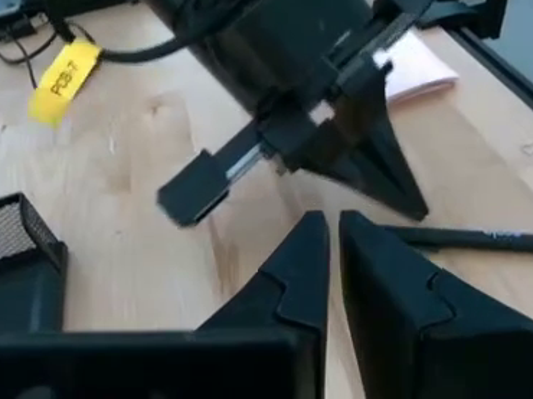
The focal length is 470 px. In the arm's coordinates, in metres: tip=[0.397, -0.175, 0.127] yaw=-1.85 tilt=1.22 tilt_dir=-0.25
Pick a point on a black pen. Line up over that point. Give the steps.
Black pen: at (427, 238)
Spot straight below the gripper: below the image
Offset right in the image ~ 0.056 m
Offset up in the image ~ 0.091 m
Image right, in the arm's axes = (cos(yaw), sin(yaw)) = (cos(-1.85), sin(-1.85)) = (-0.276, -0.961)
Image up, in the arm's axes = (-sin(yaw), cos(yaw)) = (0.961, -0.276)
Move = offset right * image right + offset up * image up = 0.056 * (-0.276, -0.961) + 0.091 * (0.961, -0.276) = (0.072, -0.079) m
Target = tip + move = (0.397, -0.175) + (0.072, -0.079) = (0.469, -0.254) m
Distance to move = sqrt(0.072**2 + (-0.079)**2) = 0.107 m
Already lined up (within 0.02 m)? 0.107 >= 0.02, so no
